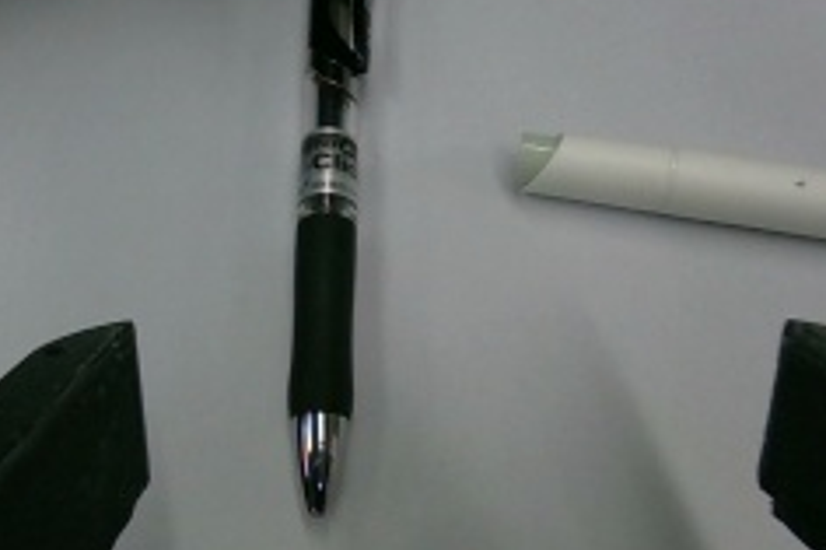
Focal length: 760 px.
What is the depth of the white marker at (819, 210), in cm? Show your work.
True span ≈ 1.2 cm
Edge pixels: (815, 240), (825, 174)
Span in pixels = √((825 - 815)² + (240 - 174)²) = 67 px
Distance = focal length · true span / span in pixels = 760 · 1.2 / 67 = 13.6 cm
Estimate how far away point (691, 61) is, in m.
0.17
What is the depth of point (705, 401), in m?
0.14
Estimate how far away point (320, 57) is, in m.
0.17
